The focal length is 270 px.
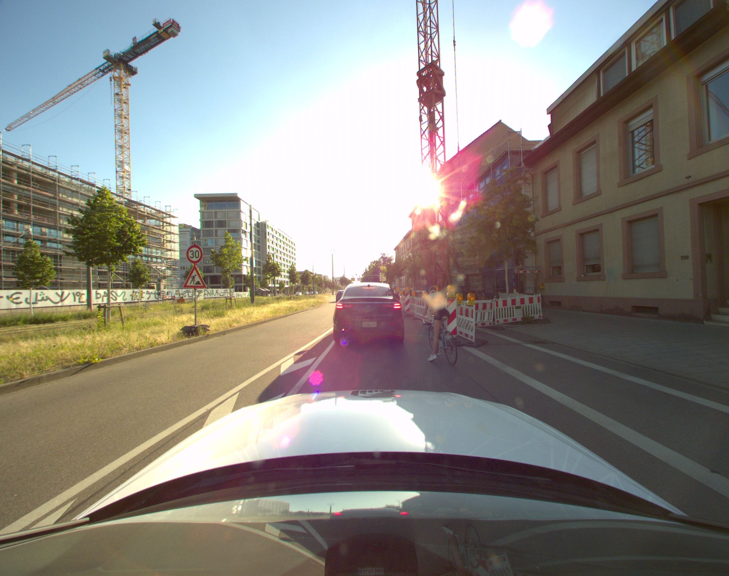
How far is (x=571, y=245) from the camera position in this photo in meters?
13.1

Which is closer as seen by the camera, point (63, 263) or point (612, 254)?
point (612, 254)

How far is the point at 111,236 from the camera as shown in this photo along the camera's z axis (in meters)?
11.3

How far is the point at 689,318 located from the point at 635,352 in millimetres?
4817

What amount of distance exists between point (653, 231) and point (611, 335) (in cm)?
500

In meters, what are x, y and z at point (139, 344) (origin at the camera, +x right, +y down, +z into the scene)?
(-5.88, 1.45, 6.96)

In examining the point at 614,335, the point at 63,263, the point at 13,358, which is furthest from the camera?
the point at 63,263

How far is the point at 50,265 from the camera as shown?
21.4 m

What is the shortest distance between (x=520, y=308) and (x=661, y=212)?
5.37 metres

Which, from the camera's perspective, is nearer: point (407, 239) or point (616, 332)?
point (616, 332)

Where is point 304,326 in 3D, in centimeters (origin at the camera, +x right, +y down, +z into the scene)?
(-264, 163, 1110)

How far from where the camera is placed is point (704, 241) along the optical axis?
8238 mm

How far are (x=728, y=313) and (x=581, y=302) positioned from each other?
4.77 m

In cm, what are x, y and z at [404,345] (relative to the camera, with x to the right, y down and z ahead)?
(95, 157, 731)

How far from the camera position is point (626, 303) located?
10.4 m

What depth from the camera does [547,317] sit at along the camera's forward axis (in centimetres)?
1089

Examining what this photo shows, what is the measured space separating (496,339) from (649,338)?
11.7ft

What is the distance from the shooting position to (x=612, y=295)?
36.3 ft

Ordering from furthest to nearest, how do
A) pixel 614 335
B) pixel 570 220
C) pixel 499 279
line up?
1. pixel 499 279
2. pixel 570 220
3. pixel 614 335

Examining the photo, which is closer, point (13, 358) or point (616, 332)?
point (13, 358)

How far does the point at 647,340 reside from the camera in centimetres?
680

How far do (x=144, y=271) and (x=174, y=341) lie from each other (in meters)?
31.5

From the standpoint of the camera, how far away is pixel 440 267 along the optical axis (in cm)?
1678
